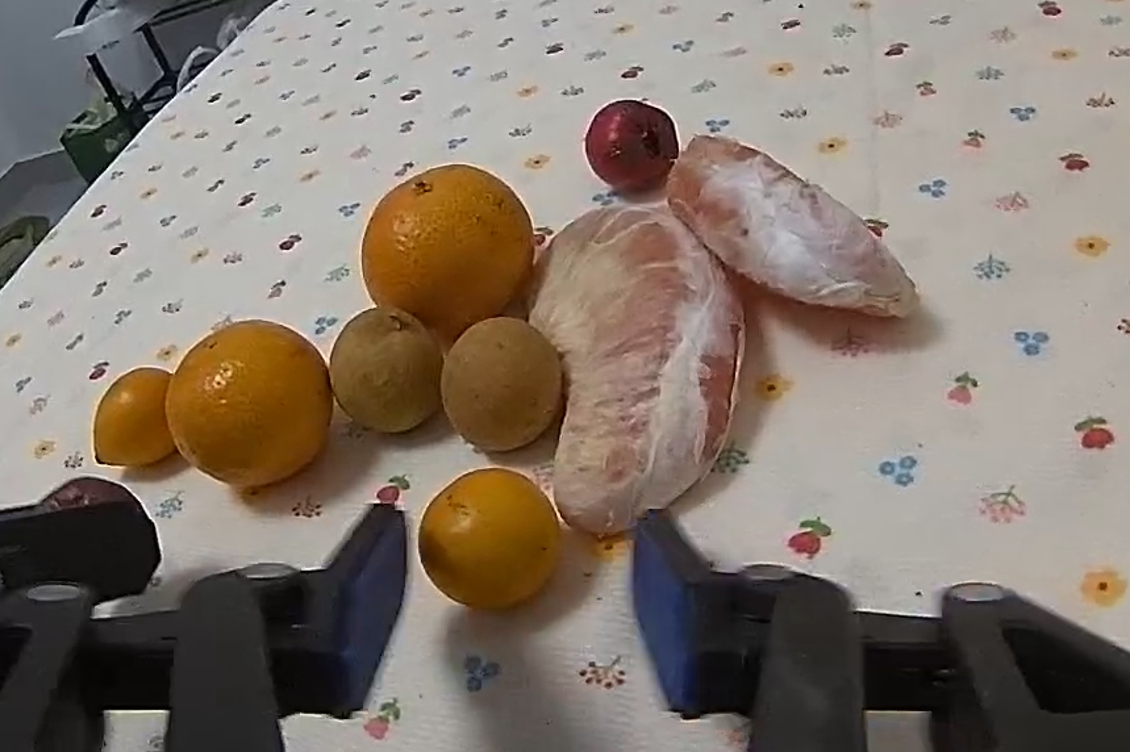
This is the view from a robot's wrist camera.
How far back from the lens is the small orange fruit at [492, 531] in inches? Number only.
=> 6.4
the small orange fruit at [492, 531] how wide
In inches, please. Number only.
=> 1.0
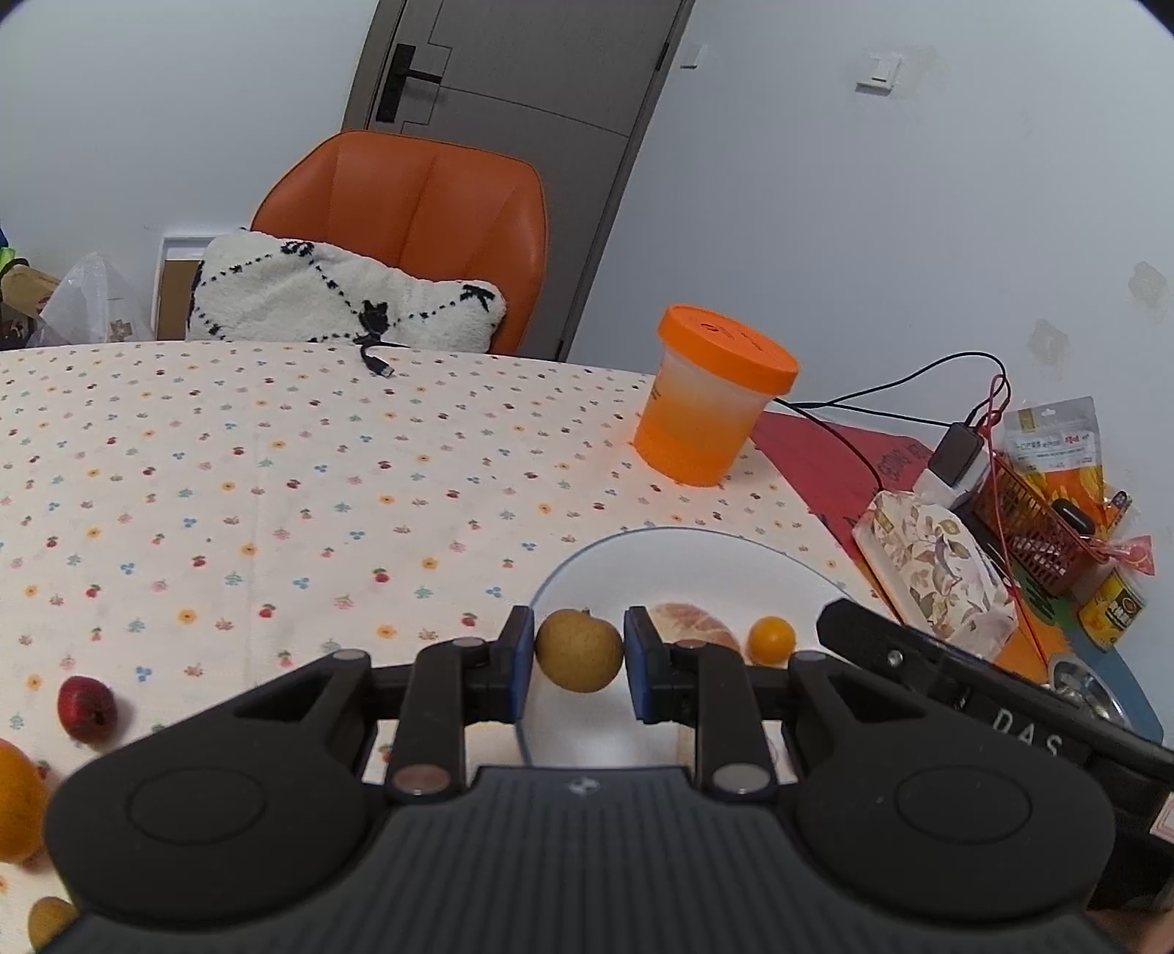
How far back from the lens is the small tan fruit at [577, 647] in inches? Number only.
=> 5.2
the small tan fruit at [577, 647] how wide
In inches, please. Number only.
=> 0.9
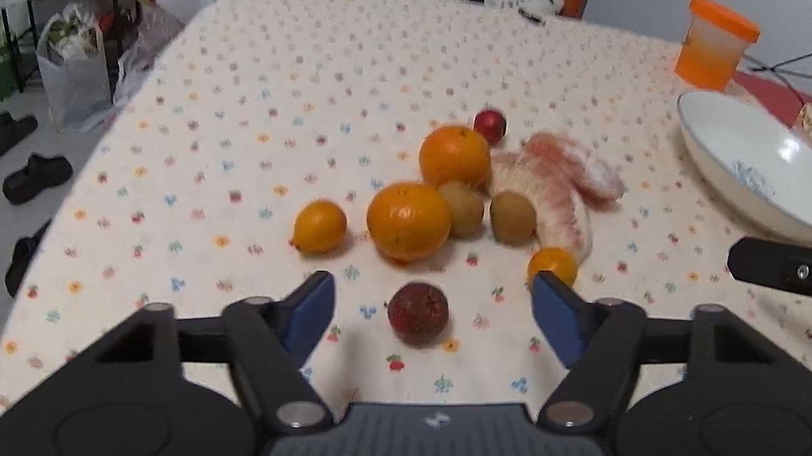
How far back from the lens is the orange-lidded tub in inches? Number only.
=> 18.6
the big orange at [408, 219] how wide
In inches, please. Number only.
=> 1.5
